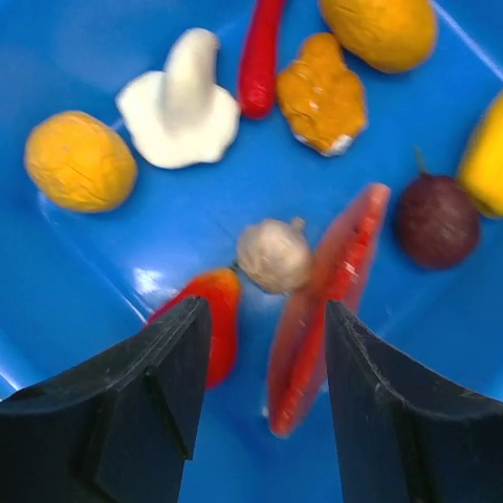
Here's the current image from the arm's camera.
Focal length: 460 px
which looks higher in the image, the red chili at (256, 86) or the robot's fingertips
The red chili at (256, 86).

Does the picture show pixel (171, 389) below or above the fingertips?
Below.

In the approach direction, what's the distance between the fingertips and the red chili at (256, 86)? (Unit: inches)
7.9 in.

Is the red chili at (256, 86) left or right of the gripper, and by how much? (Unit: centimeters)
Left: 1.3 cm.

